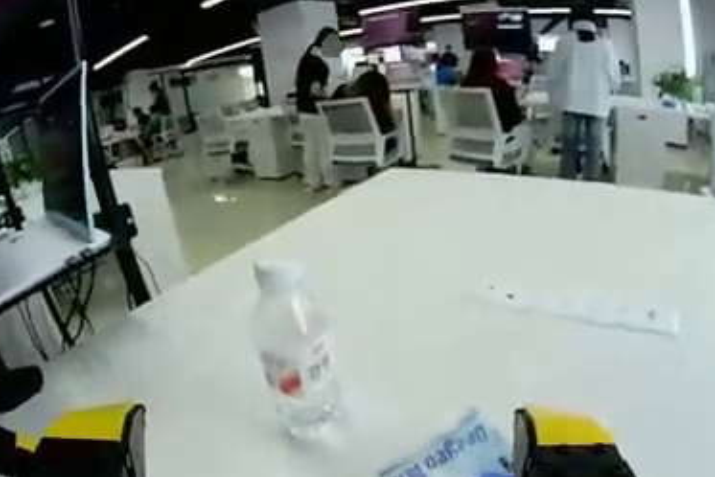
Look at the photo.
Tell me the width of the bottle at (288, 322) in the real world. ~5.3 cm
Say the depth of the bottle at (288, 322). ~29.5 cm
